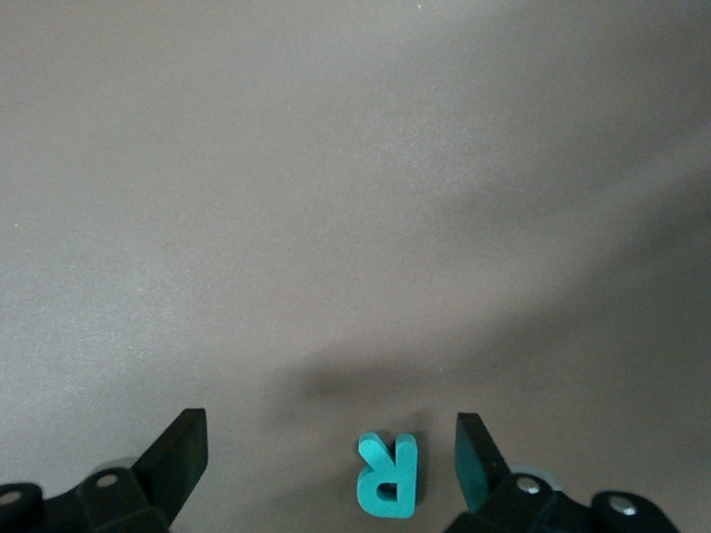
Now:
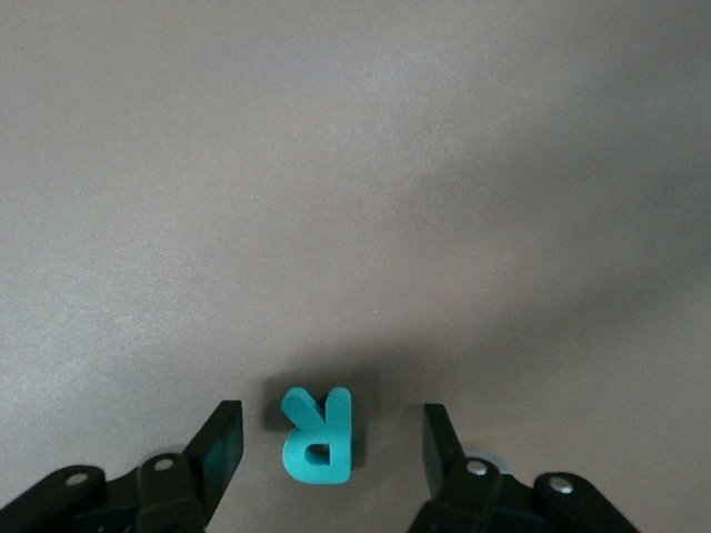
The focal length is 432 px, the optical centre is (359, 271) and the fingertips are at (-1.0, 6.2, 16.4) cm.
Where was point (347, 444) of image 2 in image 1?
[412, 483]
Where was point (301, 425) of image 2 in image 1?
[375, 467]
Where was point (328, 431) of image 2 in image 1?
[397, 472]
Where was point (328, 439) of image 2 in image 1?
[396, 478]
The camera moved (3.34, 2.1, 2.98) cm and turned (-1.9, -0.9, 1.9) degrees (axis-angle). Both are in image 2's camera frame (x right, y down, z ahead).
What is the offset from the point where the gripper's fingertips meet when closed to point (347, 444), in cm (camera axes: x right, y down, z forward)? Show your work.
Same point in image 1: (412, 483)
Lens distortion: small
Corrected for the turn = (412, 483) rotated by (1.9, 0.9, -1.9) degrees = (425, 464)
Shift in x = 425 - 347 = 78 px
Pixels from centre = 425 - 359 = 66 px
Depth = (focal length * move right - pixels from centre * move ahead) / shift = (432 * 3.34 - 66 * 2.98) / 78 = (1442.88 - 196.68) / 78 = 1246.2 / 78 = 16.0 cm
Right of the camera = (x - centre x) * depth / focal length = (347 - 359) * 16.0 / 432 = -0.4 cm
Down from the camera = (y - centre y) * depth / focal length = (444 - 271) * 16.0 / 432 = 6.4 cm
Offset = (right, down, depth) - fingertips = (-0.4, 6.4, 16.0) - (-1.0, 6.2, 16.4) = (0.6, 0.2, -0.4) cm
Would the fingertips close on that exact spot? yes
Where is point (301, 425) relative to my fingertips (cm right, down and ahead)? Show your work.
Same point in image 1: (375, 467)
Lens distortion: small
Corrected for the turn = (375, 467) rotated by (1.9, 0.9, -1.9) degrees = (388, 449)
Shift in x = 388 - 301 = 87 px
Pixels from centre = 388 - 359 = 29 px
Depth = (focal length * move right - pixels from centre * move ahead) / shift = (432 * 3.34 - 29 * 2.98) / 87 = (1442.88 - 86.42) / 87 = 1356.46 / 87 = 15.6 cm
Right of the camera = (x - centre x) * depth / focal length = (301 - 359) * 15.6 / 432 = -2.1 cm
Down from the camera = (y - centre y) * depth / focal length = (425 - 271) * 15.6 / 432 = 5.6 cm
Offset = (right, down, depth) - fingertips = (-2.1, 5.6, 15.6) - (-1.0, 6.2, 16.4) = (-1.1, -0.6, -0.8) cm
Would the fingertips close on that exact spot? yes
